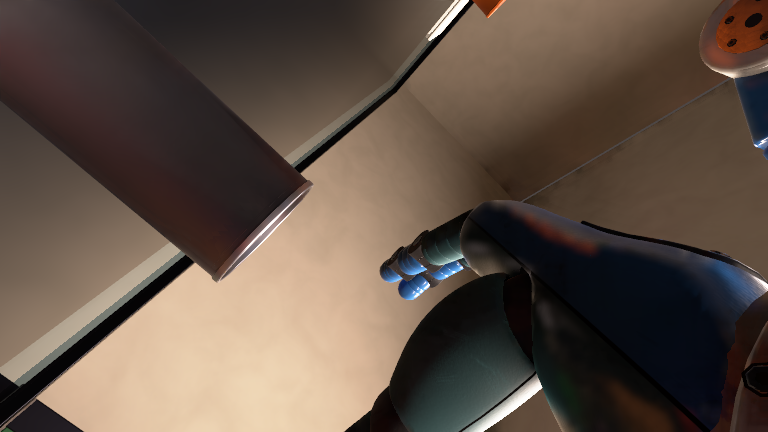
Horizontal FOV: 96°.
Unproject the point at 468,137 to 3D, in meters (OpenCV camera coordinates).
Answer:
(1.236, -1.149, 5.106)

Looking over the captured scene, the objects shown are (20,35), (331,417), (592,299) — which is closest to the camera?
(592,299)

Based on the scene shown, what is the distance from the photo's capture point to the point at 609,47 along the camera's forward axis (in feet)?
12.82

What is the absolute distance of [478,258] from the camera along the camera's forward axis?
11.1 cm

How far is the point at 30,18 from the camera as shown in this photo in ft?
0.40

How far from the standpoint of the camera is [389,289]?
115.99 inches

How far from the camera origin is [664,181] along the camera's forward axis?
129.28 inches

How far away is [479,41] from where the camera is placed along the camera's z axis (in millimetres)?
4358

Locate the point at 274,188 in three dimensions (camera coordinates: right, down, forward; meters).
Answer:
(-0.045, -0.011, 0.145)

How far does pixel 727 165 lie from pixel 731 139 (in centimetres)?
36.4

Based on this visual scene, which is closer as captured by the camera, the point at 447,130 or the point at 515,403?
the point at 515,403

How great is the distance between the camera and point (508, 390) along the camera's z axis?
77 millimetres

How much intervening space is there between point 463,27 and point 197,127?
490.9 centimetres

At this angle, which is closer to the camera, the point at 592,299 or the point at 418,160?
the point at 592,299

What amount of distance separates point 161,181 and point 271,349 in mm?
2250

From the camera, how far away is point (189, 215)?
5.33 inches

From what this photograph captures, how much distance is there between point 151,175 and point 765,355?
0.537 ft

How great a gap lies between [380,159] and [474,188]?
162.3cm

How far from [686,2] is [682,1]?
38 millimetres

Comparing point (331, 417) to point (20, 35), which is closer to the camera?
point (20, 35)

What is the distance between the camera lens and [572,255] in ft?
0.24

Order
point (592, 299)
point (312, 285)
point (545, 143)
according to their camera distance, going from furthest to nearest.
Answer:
point (545, 143) > point (312, 285) > point (592, 299)

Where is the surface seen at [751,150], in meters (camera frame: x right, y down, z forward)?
(2.935, -0.523, 2.787)
